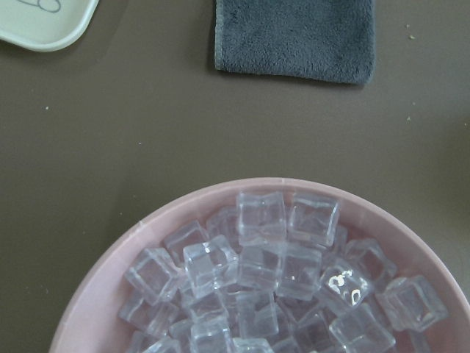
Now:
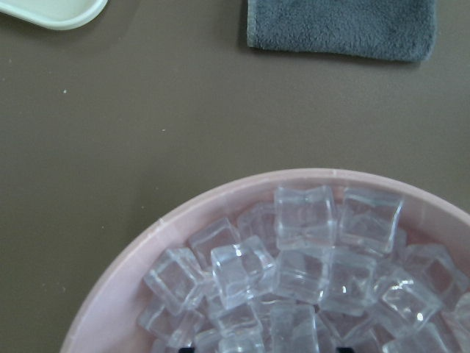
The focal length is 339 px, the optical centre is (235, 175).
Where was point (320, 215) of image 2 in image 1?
[274, 216]
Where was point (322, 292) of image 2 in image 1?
[277, 281]
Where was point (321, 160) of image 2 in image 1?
[281, 169]
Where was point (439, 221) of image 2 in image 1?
[368, 219]
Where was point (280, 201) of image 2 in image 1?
[241, 205]
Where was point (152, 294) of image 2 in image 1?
[132, 289]
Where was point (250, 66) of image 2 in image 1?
[217, 86]
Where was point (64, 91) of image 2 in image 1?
[46, 108]
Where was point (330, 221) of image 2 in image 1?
[283, 221]
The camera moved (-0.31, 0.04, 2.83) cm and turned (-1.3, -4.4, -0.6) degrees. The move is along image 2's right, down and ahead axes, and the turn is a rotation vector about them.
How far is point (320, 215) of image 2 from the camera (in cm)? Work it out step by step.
Same point in image 1: (274, 216)
Lens distortion: small
Without the rotation = (274, 216) rotated by (1.3, 4.4, 0.6) degrees = (300, 209)
Shift in x = 300 - 320 = -20 px
Pixels from centre = 300 - 235 = 65 px
Depth = (focal length · move right - pixels from centre · move ahead) / shift = (339 · (-0.31) - 65 · 2.83) / (-20) = (-105.09 - 183.95) / (-20) = -289.04 / (-20) = 14.5 cm
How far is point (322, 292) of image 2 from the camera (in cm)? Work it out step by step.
Same point in image 1: (277, 281)
Lens distortion: small
Without the rotation = (277, 281) rotated by (1.3, 4.4, 0.6) degrees = (302, 274)
Shift in x = 302 - 322 = -20 px
Pixels from centre = 302 - 235 = 67 px
Depth = (focal length · move right - pixels from centre · move ahead) / shift = (339 · (-0.31) - 67 · 2.83) / (-20) = (-105.09 - 189.61) / (-20) = -294.7 / (-20) = 14.7 cm
